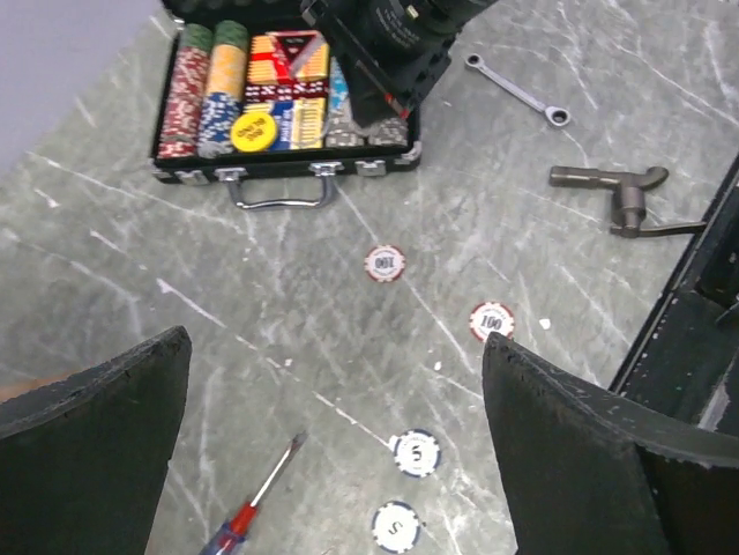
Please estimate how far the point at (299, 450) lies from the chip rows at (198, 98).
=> ~39.5 centimeters.
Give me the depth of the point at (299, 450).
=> ~45.3 centimeters.
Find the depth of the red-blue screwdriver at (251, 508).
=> ~42.7 centimeters.
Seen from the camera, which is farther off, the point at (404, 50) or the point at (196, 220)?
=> The point at (196, 220).
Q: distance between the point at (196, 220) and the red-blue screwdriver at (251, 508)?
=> ~30.4 centimeters.
